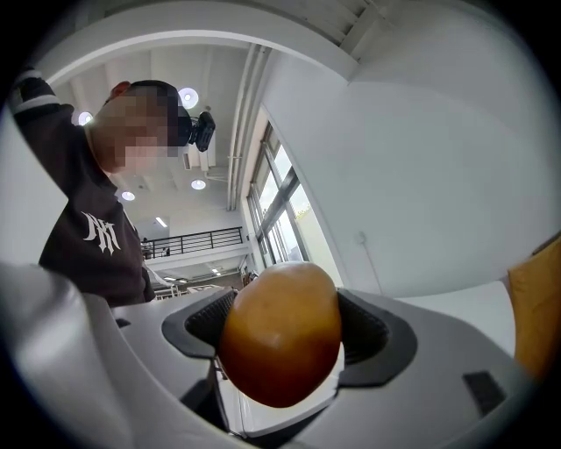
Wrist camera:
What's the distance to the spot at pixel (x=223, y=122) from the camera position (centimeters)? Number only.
305.2
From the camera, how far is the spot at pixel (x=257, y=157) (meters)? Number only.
3.771
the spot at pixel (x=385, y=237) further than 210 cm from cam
No.
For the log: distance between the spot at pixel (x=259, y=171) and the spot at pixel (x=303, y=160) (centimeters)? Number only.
298.5
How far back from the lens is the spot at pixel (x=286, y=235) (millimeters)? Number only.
2907
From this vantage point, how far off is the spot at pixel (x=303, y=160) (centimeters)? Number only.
154.1
